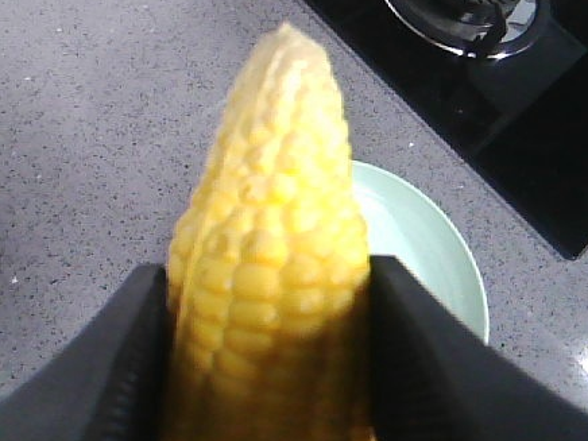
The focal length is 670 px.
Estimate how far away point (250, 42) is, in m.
0.554
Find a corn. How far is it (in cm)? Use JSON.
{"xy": [269, 254], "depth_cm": 9.9}
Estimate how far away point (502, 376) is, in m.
0.080
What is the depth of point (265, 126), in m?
0.104
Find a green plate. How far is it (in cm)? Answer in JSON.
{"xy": [409, 229], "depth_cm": 48.3}
